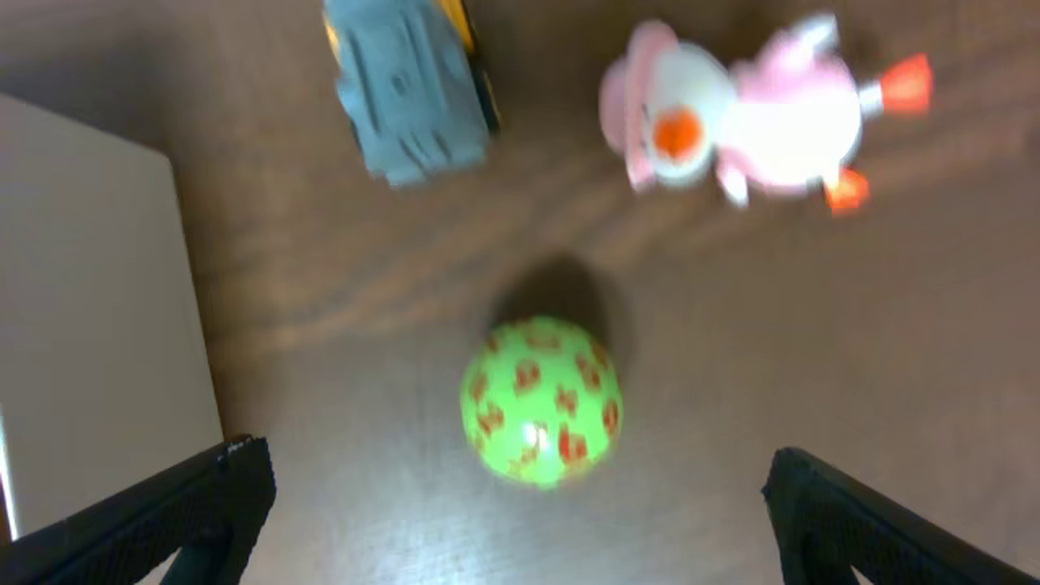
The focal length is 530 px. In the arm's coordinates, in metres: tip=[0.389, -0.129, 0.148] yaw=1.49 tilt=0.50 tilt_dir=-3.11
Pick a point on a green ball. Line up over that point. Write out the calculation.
Green ball: pixel (543, 411)
Going straight down, the gripper lands at: (531, 407)
Gap right in the picture ≈ 0.004 m
Gap up in the picture ≈ -0.001 m
Picture right, in the arm's axes = (cos(yaw), sin(yaw)) = (cos(1.49), sin(1.49)) = (0.081, 0.997)
Picture up, in the arm's axes = (-sin(yaw), cos(yaw)) = (-0.997, 0.081)
Move = gap right × picture right + gap up × picture up = 0.004 × (0.081, 0.997) + (-0.001) × (-0.997, 0.081) = (0.001, 0.004) m
New position = tip + move = (0.389, -0.129) + (0.001, 0.004) = (0.390, -0.125) m
Length of the move = √(0.001² + 0.004²) = 0.004 m
Lined up before the move (within 0.02 m)? 0.004 < 0.02, so yes
